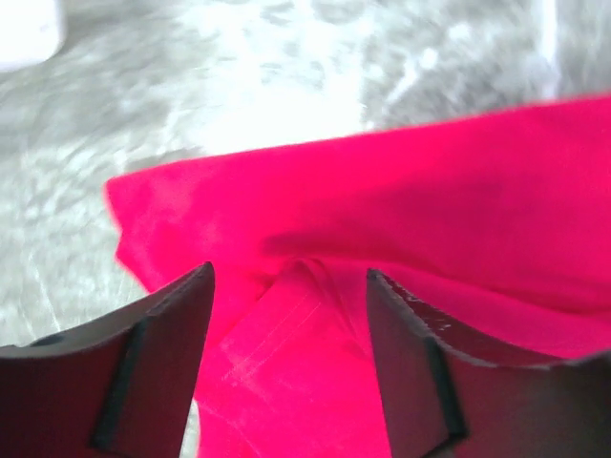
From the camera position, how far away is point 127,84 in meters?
0.185

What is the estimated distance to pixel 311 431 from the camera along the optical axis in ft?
0.649

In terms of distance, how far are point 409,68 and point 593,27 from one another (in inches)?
2.68

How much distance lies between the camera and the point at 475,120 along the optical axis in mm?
152

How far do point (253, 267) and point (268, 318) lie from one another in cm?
2.6

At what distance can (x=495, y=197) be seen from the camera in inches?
6.24

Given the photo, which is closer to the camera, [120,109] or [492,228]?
[492,228]

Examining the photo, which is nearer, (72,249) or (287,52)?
(287,52)

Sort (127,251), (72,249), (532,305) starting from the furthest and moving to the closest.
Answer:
(72,249) > (127,251) > (532,305)

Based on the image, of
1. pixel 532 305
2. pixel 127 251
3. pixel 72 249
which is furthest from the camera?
pixel 72 249

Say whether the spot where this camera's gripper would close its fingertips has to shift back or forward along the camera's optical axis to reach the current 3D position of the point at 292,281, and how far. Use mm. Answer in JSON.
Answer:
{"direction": "forward", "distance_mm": 30}

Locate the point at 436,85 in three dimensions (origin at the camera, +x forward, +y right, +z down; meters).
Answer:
(0.157, 0.056, -0.062)

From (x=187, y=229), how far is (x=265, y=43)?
0.093m

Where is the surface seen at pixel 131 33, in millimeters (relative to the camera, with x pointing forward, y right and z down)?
(177, -83, -95)

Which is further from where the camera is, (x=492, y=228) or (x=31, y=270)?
(x=31, y=270)

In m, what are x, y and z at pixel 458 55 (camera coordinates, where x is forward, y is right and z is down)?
(0.152, 0.064, -0.072)

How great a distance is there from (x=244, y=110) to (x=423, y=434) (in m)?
0.150

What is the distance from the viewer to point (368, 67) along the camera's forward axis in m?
0.160

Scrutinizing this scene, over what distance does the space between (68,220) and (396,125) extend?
189 mm

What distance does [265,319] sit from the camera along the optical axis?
0.185m

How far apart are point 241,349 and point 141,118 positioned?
0.418 feet

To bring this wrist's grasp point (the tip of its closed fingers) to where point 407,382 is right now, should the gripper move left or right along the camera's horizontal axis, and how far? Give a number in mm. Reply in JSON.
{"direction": "right", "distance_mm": 31}

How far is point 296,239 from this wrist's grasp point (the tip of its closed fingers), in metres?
0.031

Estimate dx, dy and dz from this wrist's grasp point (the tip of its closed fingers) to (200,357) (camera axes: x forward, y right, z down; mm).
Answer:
(-19, -31, 27)

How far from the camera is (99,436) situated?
0.072m

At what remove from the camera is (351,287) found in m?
0.172

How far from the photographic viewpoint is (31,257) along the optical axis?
0.745 feet
